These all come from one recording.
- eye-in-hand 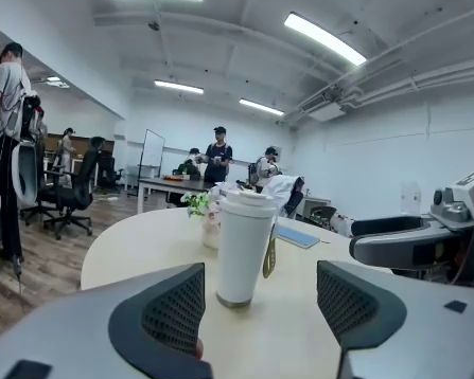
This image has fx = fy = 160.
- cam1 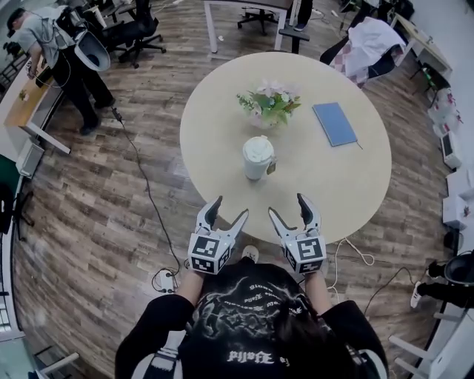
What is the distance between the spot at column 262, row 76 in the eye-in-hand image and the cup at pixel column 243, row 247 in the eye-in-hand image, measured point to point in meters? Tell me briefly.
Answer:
Close to 4.52 m.
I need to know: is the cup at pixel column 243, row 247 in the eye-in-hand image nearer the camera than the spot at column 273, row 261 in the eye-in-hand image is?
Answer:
Yep
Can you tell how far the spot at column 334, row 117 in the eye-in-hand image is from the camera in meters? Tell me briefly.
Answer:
Somewhere near 3.48 m.
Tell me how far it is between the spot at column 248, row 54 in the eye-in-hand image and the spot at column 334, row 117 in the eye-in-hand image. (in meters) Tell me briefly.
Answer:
Best guess: 2.62 m.
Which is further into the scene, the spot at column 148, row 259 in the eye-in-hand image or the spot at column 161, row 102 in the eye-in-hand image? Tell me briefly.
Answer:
The farther one is the spot at column 161, row 102 in the eye-in-hand image.
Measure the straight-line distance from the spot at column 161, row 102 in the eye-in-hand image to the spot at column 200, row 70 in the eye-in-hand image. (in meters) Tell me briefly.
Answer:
Straight line: 1.91 m.
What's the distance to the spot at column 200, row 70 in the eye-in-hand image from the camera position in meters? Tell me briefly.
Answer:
Maybe 3.67 m.
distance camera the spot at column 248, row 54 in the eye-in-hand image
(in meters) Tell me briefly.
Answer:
2.87 m or so.
